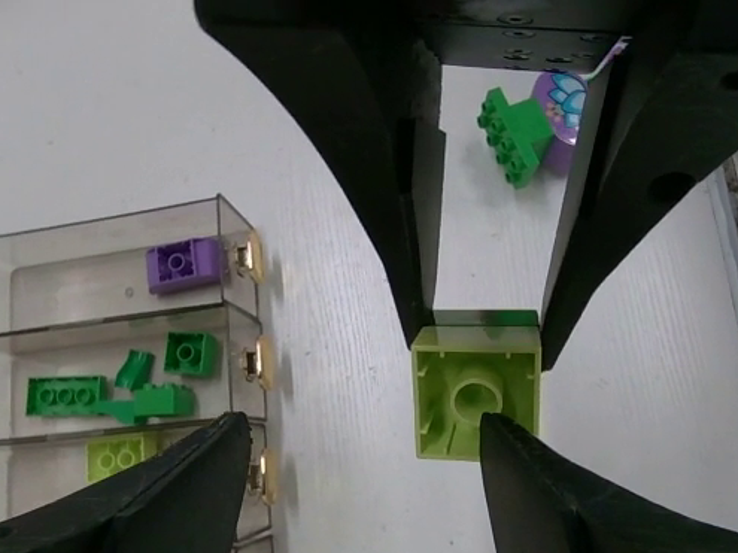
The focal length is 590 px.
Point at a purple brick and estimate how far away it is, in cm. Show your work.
Position in the image: (185, 266)
Edge pixels: (180, 242), (190, 290)
Size in pixels = √((190 − 180)² + (290 − 242)²) = 49 px
Actual size ≈ 3.8 cm
Depth = focal length × actual size ÷ size in pixels = 590 × 3.8 ÷ 49 = 45.8 cm
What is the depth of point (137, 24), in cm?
51.9
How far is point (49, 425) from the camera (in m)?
0.472
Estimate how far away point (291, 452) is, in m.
0.438
